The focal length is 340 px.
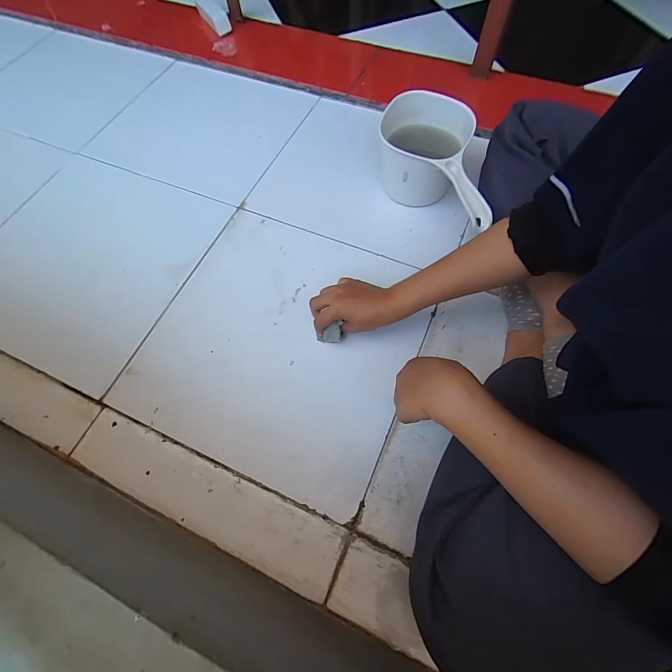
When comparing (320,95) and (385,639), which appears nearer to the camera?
(385,639)

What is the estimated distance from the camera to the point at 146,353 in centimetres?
52.8

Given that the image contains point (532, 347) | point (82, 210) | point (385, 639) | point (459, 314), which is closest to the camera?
point (385, 639)

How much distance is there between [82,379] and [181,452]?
0.645 ft

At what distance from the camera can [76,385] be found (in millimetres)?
510

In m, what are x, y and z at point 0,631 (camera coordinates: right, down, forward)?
(-0.225, 0.199, 0.229)

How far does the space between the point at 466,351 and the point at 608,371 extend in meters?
0.20

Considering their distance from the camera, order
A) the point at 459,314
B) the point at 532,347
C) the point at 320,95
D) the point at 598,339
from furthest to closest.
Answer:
the point at 320,95 → the point at 459,314 → the point at 532,347 → the point at 598,339

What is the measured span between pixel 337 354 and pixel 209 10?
0.94 m

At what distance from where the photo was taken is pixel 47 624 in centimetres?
22.9

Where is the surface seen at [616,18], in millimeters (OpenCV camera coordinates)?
(970, -1098, 1175)

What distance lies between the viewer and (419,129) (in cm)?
60.5

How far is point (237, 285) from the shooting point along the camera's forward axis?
569 mm

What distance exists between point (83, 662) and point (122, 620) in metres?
0.03

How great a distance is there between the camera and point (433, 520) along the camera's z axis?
32.0 centimetres

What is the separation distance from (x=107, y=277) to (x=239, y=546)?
47.7cm

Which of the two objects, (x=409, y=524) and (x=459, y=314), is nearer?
(x=409, y=524)

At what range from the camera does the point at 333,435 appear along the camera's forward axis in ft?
1.54

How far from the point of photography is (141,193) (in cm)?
65.0

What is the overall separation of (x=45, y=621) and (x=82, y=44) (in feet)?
4.05

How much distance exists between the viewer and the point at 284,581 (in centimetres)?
41.3

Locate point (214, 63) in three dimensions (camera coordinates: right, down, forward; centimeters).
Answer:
(-28.5, -63.6, 79.4)

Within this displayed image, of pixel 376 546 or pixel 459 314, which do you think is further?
pixel 459 314
